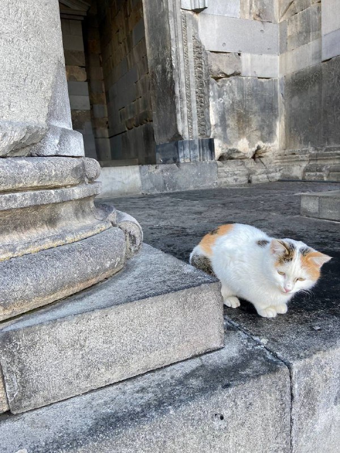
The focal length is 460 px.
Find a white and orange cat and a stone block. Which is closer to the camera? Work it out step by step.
White and orange cat: pixel (258, 266), depth ≈ 110.0 cm
Stone block: pixel (304, 109), depth ≈ 397.1 cm
Comparison: 110.0 < 397.1
Answer: white and orange cat
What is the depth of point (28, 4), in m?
1.00
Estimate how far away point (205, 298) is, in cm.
98.8
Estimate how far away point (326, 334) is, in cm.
101.8
